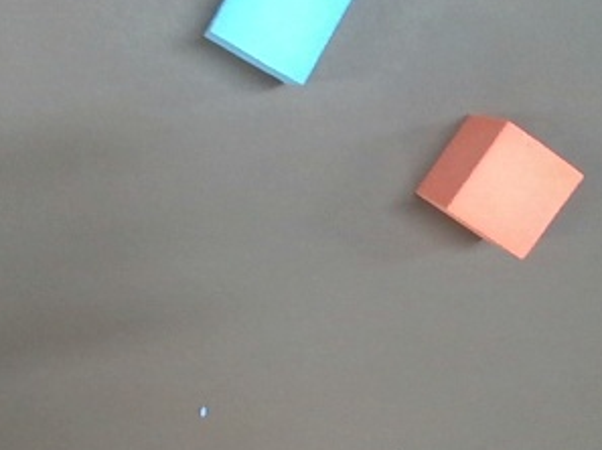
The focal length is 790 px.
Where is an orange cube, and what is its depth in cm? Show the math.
Position in the image: (493, 181)
Endpoints: (448, 147), (553, 220)
Size in the image = √((553 − 448)² + (220 − 147)²) = 128 px
True size ≈ 7.8 cm
Depth = focal length × true size / size in the image = 790 × 7.8 / 128 = 48.1 cm
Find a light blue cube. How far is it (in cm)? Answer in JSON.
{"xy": [282, 9], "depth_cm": 42.8}
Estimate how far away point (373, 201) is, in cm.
52.0
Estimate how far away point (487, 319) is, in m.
0.547
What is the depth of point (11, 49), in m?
0.481
